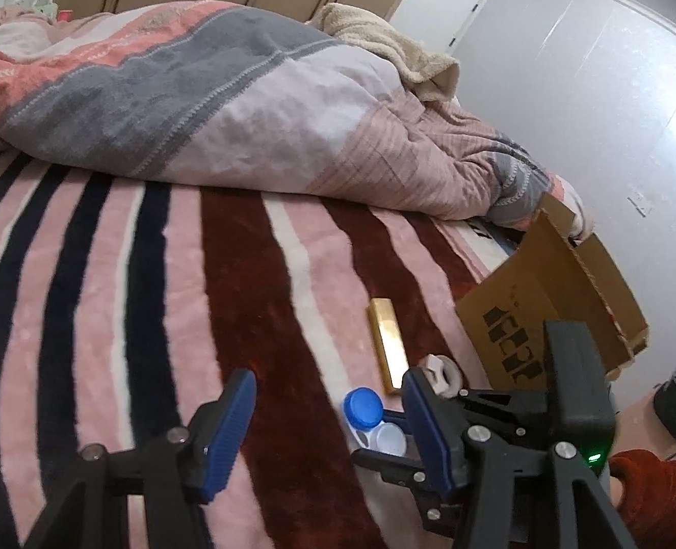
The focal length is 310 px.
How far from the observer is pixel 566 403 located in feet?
0.30

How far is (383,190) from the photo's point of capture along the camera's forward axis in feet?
1.32

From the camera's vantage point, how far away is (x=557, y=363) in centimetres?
11.6

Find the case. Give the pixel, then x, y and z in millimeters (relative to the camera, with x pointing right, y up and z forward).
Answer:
(363, 403), at (18, -89, 203)

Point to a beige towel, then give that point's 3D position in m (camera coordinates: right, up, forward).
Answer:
(396, 44), at (0.148, 0.568, 0.608)

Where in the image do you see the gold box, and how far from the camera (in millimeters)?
[387,342], 259 millimeters

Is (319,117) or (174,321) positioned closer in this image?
(174,321)

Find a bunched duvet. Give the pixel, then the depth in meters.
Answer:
(208, 90), 0.284 meters

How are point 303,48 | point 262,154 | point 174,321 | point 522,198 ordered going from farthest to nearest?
point 522,198
point 303,48
point 262,154
point 174,321

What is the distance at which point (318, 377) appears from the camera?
220 millimetres

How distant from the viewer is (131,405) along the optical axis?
14.7cm

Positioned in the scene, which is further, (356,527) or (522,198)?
(522,198)

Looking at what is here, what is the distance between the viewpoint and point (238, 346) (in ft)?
0.68

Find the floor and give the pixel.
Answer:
(634,424)

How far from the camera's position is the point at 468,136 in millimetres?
606

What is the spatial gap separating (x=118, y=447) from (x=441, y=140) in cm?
70.9

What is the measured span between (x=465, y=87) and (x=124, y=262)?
2.91 m

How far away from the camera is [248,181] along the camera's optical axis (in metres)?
0.33

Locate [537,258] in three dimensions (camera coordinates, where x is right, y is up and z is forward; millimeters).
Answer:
(189, 18, 253)

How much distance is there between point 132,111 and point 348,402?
34.3cm

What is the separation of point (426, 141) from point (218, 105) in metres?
0.32

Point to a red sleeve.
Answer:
[667,508]

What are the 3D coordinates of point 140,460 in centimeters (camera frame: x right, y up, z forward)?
(-5.2, -4.8, 5.9)
